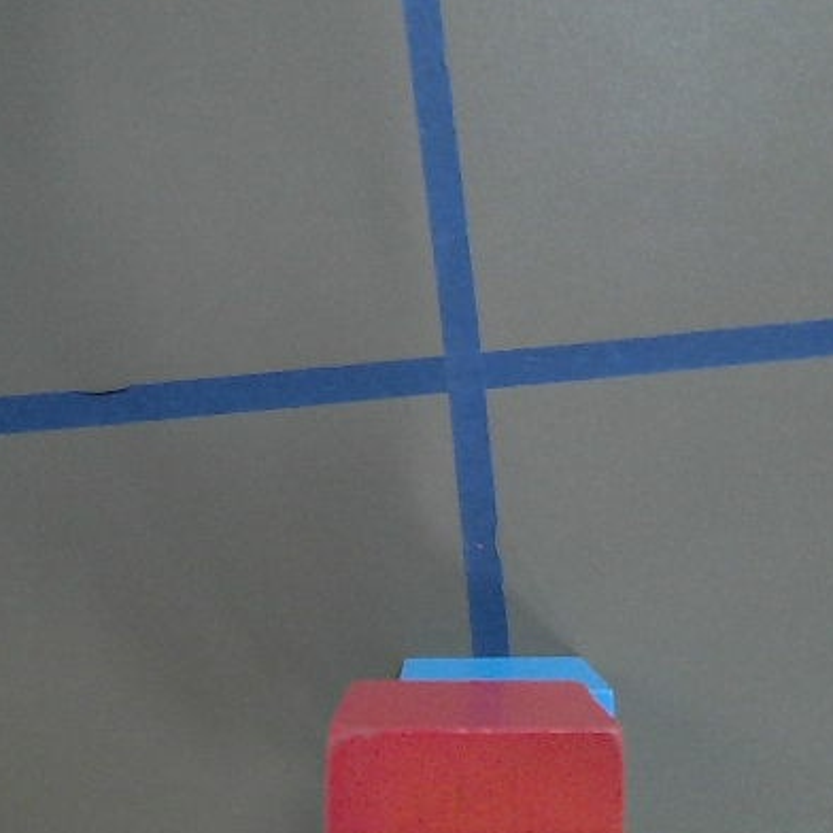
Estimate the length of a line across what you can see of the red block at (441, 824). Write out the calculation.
Physical size ≈ 5.0 cm
Opposite edges: (328, 824), (623, 824)
Size in pixels = 623 - 328 = 295 px
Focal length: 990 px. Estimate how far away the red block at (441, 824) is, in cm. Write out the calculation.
Distance from the camera = focal length · physical size / size in pixels = 990 · 5.0 / 295 = 16.8 cm
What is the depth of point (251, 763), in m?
0.262
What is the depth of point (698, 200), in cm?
26.5
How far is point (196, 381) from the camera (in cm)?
26.2
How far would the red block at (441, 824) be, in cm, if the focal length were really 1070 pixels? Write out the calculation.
Distance from the camera = focal length · physical size / size in pixels = 1070 · 5.0 / 295 = 18.1 cm
